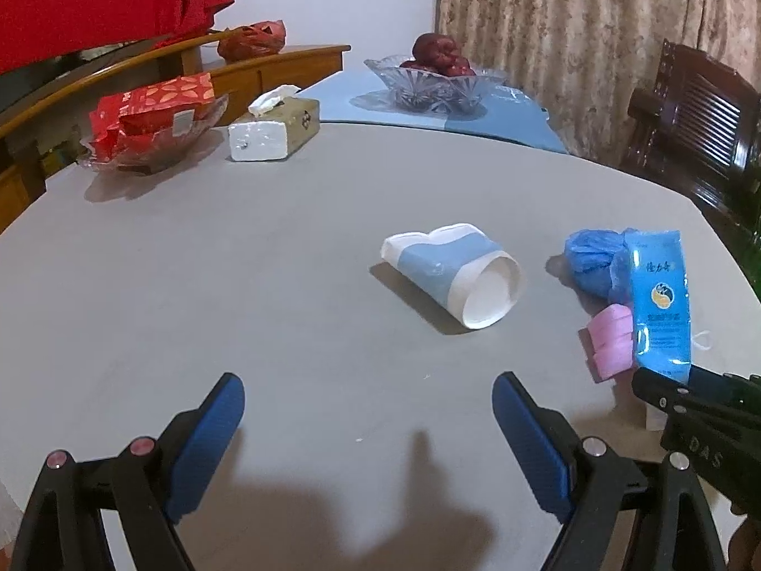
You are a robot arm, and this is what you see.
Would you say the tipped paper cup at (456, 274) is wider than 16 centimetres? Nope.
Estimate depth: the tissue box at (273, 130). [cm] 37.3 centimetres.
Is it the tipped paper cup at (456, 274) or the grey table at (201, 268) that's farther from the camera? The grey table.
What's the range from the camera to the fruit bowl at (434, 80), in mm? 470 millimetres.
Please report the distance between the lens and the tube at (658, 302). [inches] 6.3 inches.
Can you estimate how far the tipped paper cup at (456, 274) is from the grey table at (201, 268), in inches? 7.8 inches.
